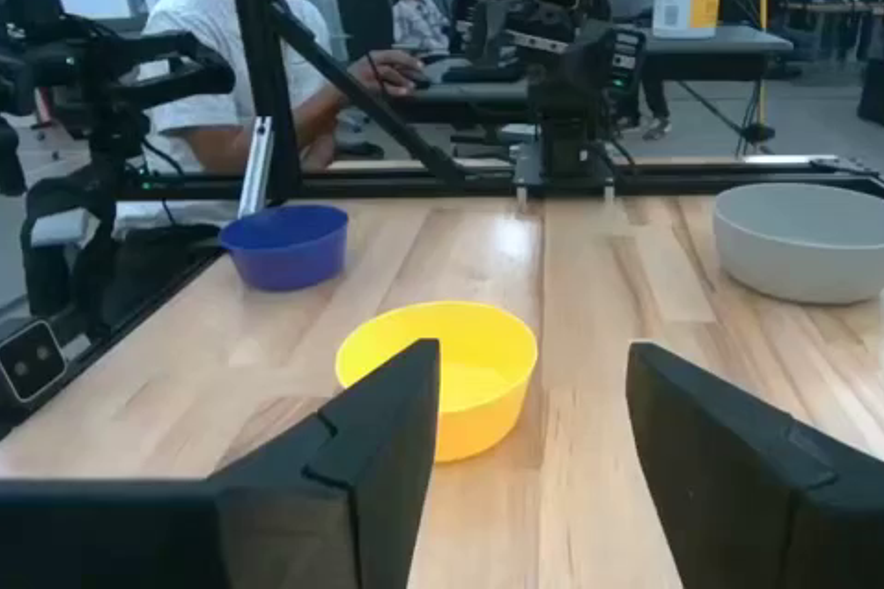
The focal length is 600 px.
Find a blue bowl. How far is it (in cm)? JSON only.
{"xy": [296, 250], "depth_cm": 51.8}
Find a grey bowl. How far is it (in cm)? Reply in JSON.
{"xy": [836, 229], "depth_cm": 54.4}
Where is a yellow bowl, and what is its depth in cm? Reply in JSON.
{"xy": [488, 340], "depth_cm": 39.8}
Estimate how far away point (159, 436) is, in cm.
36.1
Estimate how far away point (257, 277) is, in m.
0.531
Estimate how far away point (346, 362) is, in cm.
35.9
